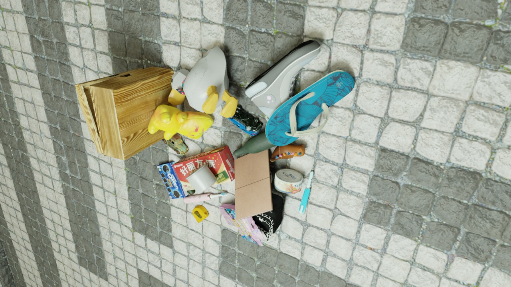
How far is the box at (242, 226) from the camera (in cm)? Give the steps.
Edges: (221, 204), (262, 245)
Real span parallel to the image plane ≈ 19.7 cm
Apparent span = √((262 - 221)² + (245 - 204)²) = 58 px
Focal length ≈ 370 px
Distance from the camera = focal length × real span / apparent span = 370 × 19.7 / 58 = 125.7 cm
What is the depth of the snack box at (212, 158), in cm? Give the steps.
Edges: (177, 176), (234, 159)
Real span parallel to the image plane ≈ 21.0 cm
Apparent span = √((234 - 177)² + (176 - 159)²) = 59 px
Distance from the camera = focal length × real span / apparent span = 370 × 21.0 / 59 = 131.7 cm
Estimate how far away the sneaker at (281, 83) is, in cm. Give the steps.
Edges: (318, 41), (256, 105)
Real span parallel to the image plane ≈ 24.4 cm
Apparent span = √((318 - 256)² + (105 - 41)²) = 89 px
Distance from the camera = focal length × real span / apparent span = 370 × 24.4 / 89 = 101.4 cm
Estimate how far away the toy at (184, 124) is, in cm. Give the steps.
Edges: (150, 117), (207, 129)
Real span parallel to the image plane ≈ 19.1 cm
Apparent span = √((207 - 150)² + (129 - 117)²) = 58 px
Distance from the camera = focal length × real span / apparent span = 370 × 19.1 / 58 = 121.8 cm
